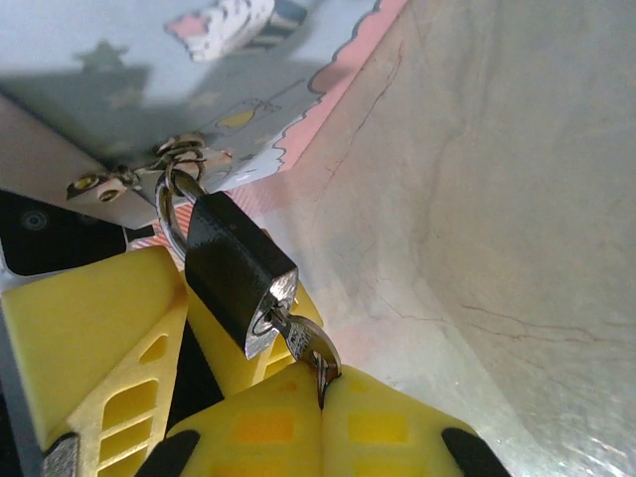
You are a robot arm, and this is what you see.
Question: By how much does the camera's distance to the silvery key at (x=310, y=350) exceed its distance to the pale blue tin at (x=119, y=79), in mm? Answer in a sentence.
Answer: My estimate is 25 millimetres.

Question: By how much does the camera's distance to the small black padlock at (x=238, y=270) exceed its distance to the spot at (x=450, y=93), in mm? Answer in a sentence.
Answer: My estimate is 22 millimetres.

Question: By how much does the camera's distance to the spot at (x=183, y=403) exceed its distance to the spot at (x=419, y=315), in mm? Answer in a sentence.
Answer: My estimate is 29 millimetres.

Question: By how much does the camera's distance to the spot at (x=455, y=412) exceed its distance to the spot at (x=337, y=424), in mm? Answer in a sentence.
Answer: My estimate is 41 millimetres.

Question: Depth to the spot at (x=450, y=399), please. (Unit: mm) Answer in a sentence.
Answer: It's 107 millimetres away.

